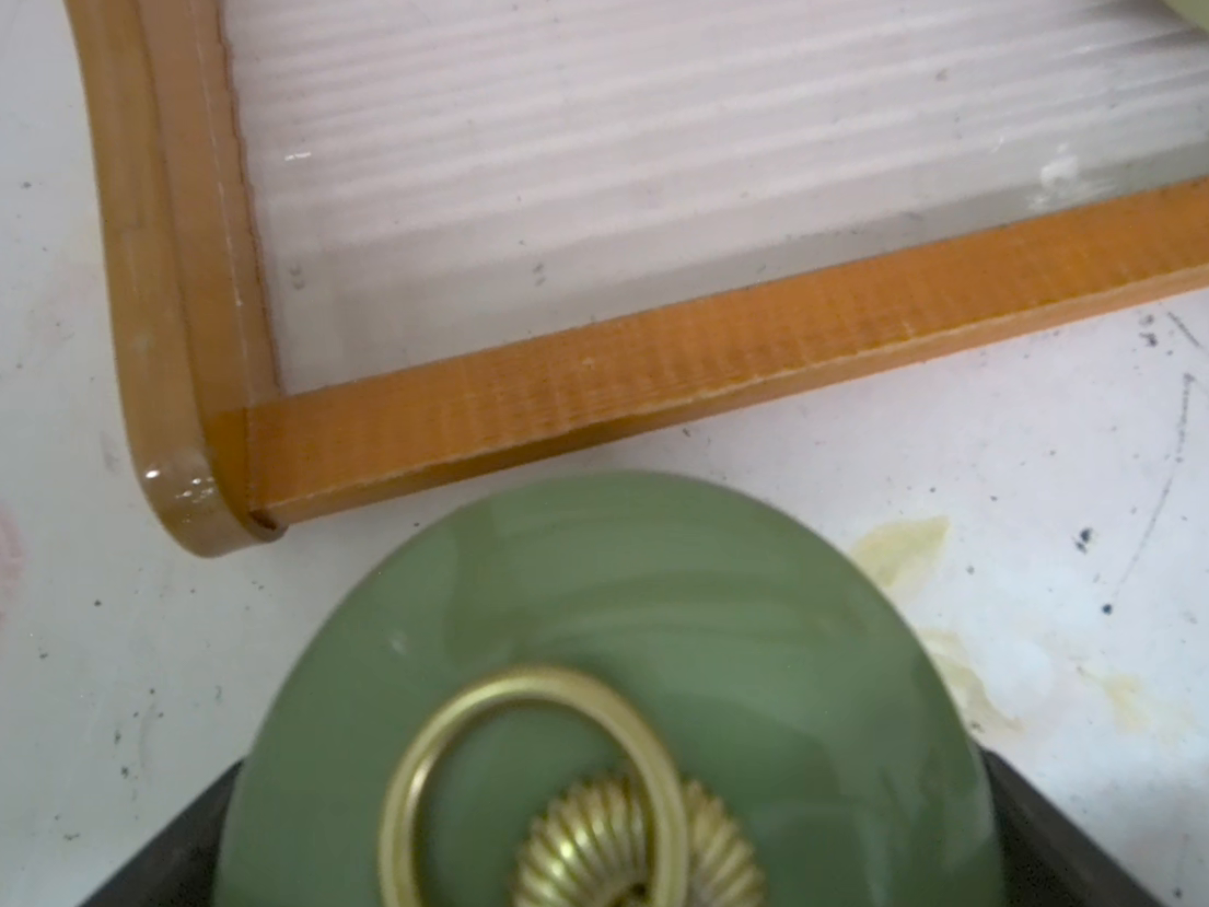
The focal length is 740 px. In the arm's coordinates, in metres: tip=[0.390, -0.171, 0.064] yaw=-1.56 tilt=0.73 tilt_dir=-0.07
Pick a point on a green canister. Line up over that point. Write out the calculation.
Green canister: at (605, 709)
Where the gripper would land: (616, 798)
Gap right in the image ≈ -0.004 m
Gap up in the image ≈ 0.015 m
Image right, in the arm's axes = (cos(yaw), sin(yaw)) = (cos(-1.56), sin(-1.56)) = (0.011, -1.000)
Image up, in the arm's axes = (-sin(yaw), cos(yaw)) = (1.000, 0.011)
Move = gap right · image right + gap up · image up = -0.004 · (0.011, -1.000) + 0.015 · (1.000, 0.011) = (0.015, 0.004) m
Target = tip + move = (0.390, -0.171) + (0.015, 0.004) = (0.405, -0.167) m
Distance to move = √(0.015² + 0.004²) = 0.016 m
Lined up before the move (within 0.02 m)? 0.016 < 0.02, so yes
